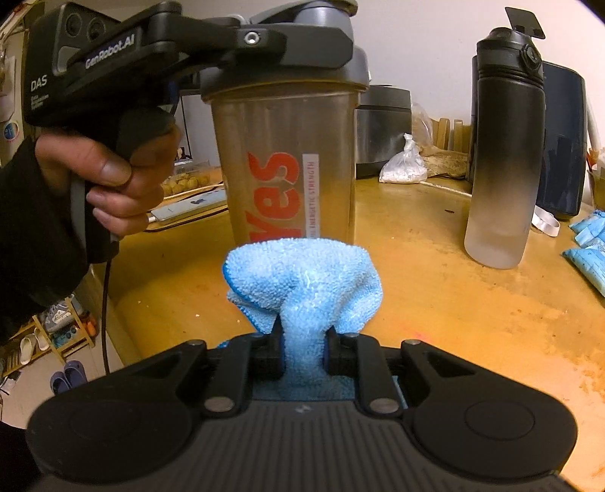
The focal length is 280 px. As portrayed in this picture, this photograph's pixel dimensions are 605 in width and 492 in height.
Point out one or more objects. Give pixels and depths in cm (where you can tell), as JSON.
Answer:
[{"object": "wooden table", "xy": [454, 303], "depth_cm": 20.3}, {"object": "black water bottle", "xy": [503, 151]}, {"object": "blue cloth", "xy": [303, 280], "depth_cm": 11.1}, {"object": "shaker bottle", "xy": [287, 159], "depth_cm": 12.7}]

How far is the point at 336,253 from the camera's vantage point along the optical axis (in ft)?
0.394

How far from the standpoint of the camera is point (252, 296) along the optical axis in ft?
0.370

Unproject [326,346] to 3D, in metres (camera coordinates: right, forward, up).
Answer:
(0.009, 0.097, -0.033)

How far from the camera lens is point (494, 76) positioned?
0.167 m

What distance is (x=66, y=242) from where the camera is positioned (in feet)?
0.477

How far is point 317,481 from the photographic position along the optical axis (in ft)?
0.113

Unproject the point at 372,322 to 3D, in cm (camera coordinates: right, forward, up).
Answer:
(5.2, 19.6, -4.9)

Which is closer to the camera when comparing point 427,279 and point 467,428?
point 467,428

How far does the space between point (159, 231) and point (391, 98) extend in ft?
1.684

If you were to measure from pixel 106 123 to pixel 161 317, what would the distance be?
155 millimetres

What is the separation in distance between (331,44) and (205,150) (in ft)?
6.462

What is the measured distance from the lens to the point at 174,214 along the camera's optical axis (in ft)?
1.368

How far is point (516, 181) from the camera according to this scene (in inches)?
7.66

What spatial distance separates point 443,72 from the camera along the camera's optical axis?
696 millimetres

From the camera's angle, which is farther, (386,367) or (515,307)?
(515,307)

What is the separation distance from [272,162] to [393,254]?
0.634 feet
